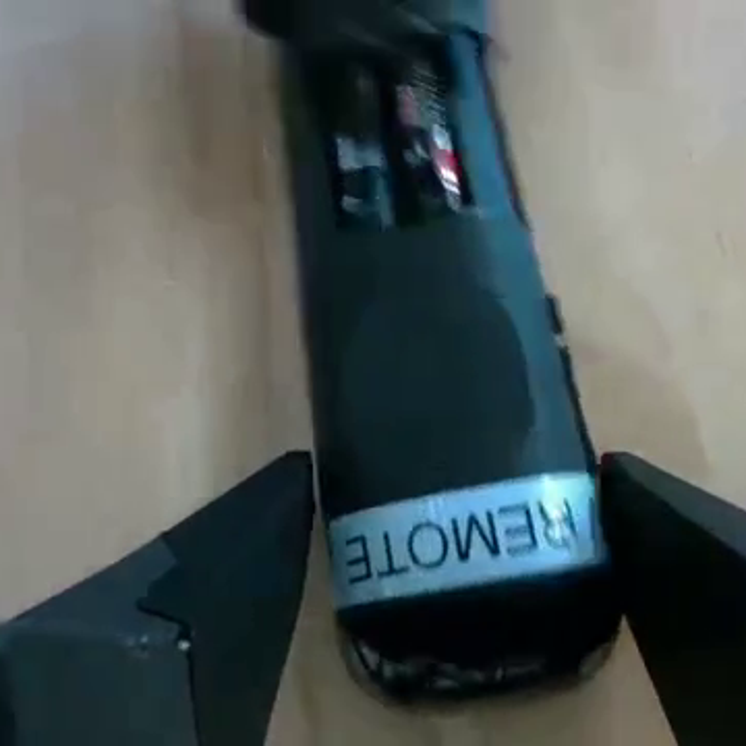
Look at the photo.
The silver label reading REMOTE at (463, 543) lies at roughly 89mm from the camera.
